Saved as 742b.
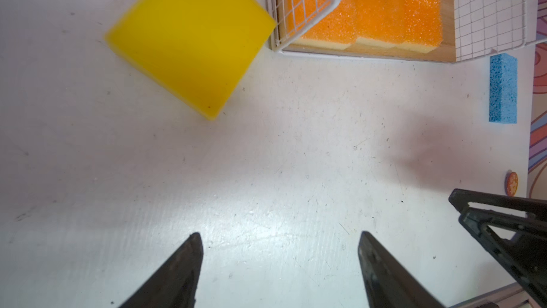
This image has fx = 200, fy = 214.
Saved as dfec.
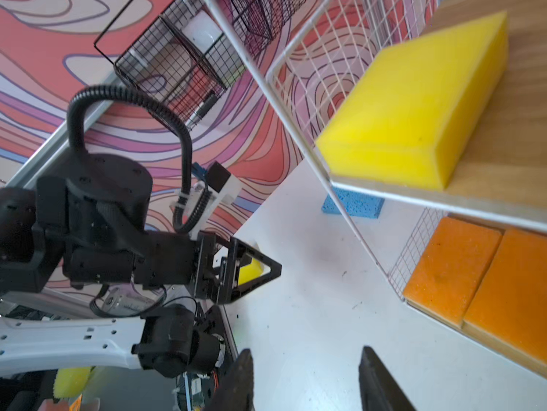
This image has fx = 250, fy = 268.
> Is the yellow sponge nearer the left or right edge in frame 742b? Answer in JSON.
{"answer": "left"}
